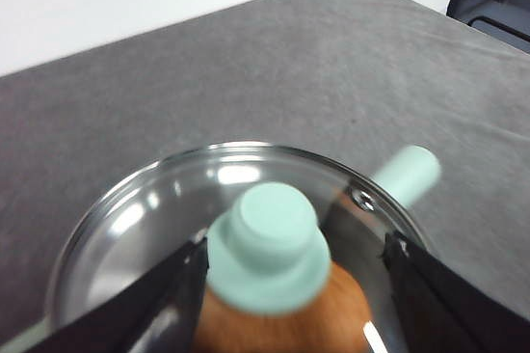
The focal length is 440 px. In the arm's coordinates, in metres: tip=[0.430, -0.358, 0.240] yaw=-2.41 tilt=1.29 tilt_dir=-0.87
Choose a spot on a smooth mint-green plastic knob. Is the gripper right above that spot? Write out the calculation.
Smooth mint-green plastic knob: at (268, 252)
Where the gripper would land: (286, 338)
Gap right in the image ~ -0.009 m
Gap up in the image ~ 0.016 m
Image right, in the arm's axes = (cos(yaw), sin(yaw)) = (cos(-2.41), sin(-2.41)) = (-0.744, -0.668)
Image up, in the arm's axes = (-sin(yaw), cos(yaw)) = (0.668, -0.744)
Move = gap right * image right + gap up * image up = -0.009 * (-0.744, -0.668) + 0.016 * (0.668, -0.744) = (0.017, -0.006) m
Goal = tip + move = (0.430, -0.358) + (0.017, -0.006) = (0.447, -0.364) m
Length of the move = sqrt(0.017**2 + (-0.006)**2) = 0.018 m
Lined up (within 0.02 m)? 0.018 < 0.02, so yes
